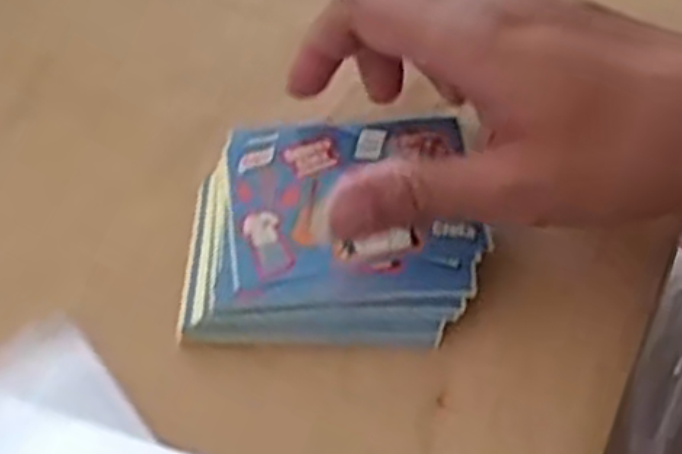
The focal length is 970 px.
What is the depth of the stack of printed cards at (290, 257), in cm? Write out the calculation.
Edge pixels: (190, 241), (491, 241)
Physical size ≈ 11.0 cm
Size in pixels = 491 − 190 = 301 px
Depth = focal length × physical size ÷ size in pixels = 970 × 11.0 ÷ 301 = 35.4 cm
